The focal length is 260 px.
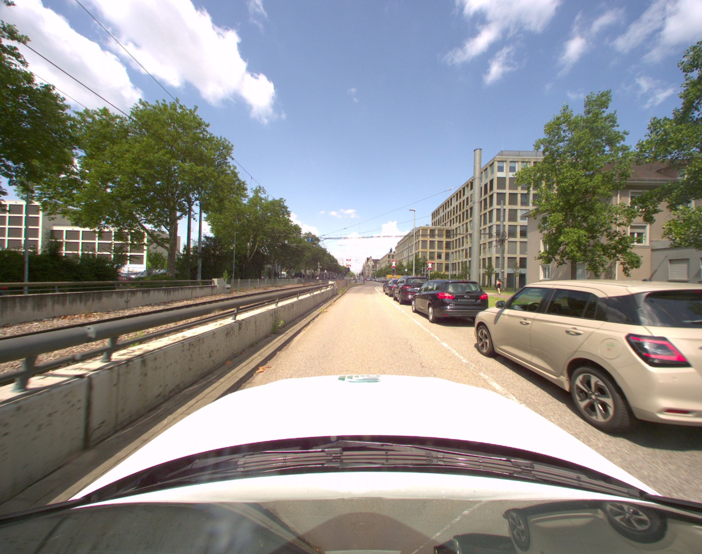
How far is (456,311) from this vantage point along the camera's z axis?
316 inches

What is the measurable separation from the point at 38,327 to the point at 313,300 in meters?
8.78

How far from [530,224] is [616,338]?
3683 cm

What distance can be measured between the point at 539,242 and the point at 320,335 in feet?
111

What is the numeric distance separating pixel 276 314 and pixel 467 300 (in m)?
5.67

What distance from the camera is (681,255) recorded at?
66.2 ft

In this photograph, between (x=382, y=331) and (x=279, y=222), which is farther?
(x=279, y=222)

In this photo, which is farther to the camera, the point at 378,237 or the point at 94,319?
the point at 378,237

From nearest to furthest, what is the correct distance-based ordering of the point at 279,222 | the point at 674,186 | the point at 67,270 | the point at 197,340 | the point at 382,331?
the point at 197,340
the point at 382,331
the point at 674,186
the point at 67,270
the point at 279,222

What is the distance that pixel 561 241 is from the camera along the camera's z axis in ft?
72.1

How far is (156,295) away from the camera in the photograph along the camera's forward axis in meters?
14.4

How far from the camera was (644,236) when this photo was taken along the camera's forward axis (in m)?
22.5

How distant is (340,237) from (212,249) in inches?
752

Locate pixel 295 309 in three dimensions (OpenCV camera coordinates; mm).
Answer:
(-2000, 1103, 8662)

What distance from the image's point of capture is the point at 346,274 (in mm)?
51635

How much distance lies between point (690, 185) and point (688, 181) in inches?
48.0

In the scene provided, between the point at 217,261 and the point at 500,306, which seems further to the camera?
the point at 217,261

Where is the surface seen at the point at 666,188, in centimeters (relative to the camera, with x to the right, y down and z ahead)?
(1575, -438, 1333)

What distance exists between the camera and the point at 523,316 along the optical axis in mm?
3875

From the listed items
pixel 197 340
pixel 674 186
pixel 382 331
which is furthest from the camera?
pixel 674 186

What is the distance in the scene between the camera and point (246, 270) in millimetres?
50359

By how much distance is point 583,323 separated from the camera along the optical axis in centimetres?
288

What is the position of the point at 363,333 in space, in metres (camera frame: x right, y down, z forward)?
(0.19, 1.54, 7.02)
